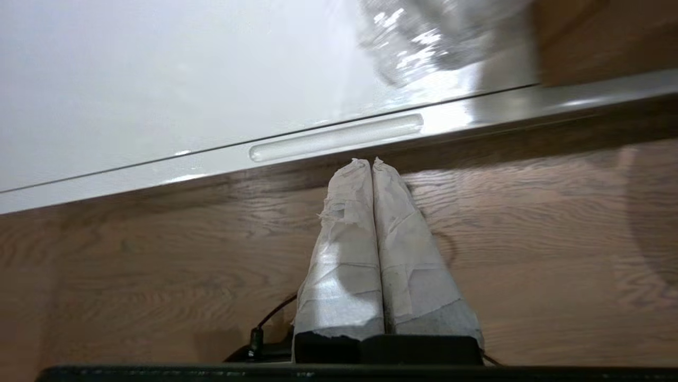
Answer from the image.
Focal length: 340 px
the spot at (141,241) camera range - 39.6 in
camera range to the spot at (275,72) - 9.3 in
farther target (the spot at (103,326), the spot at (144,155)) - the spot at (103,326)
